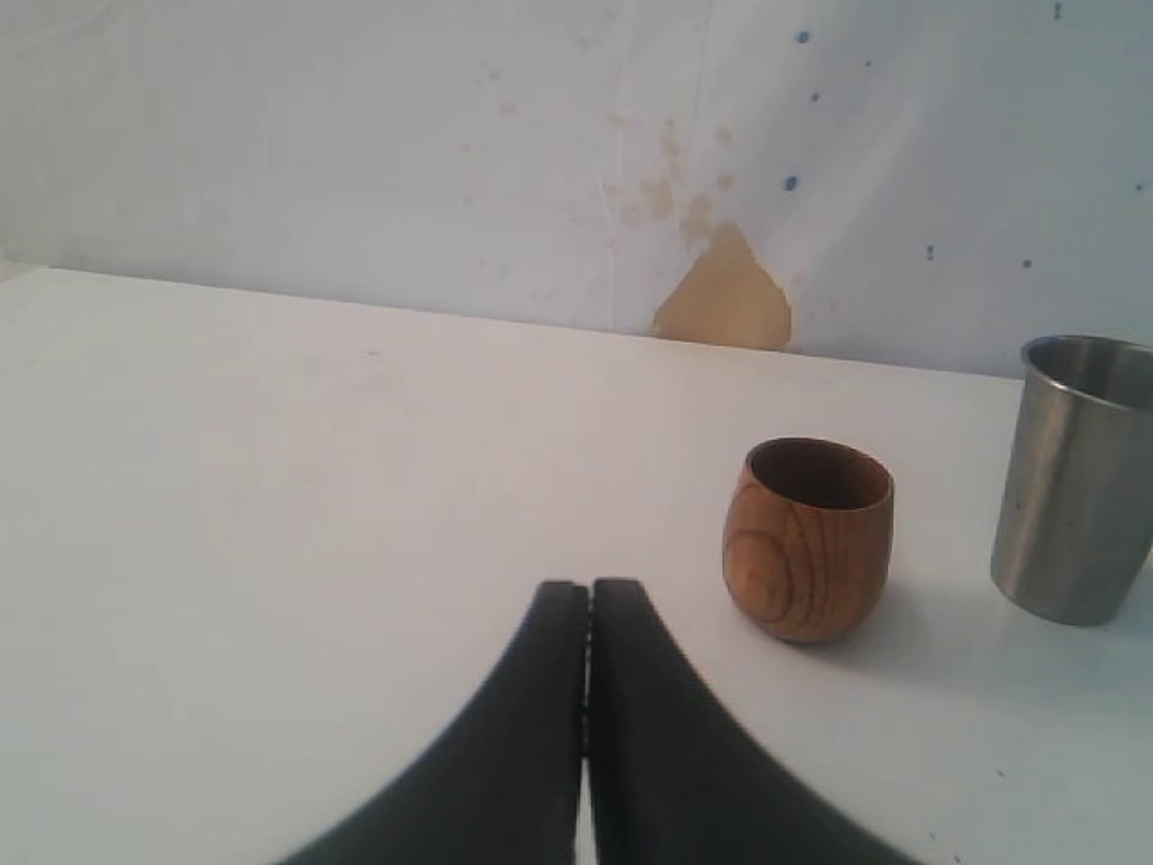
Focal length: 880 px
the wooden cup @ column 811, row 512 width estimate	5.9 cm
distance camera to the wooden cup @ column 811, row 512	30.4 cm
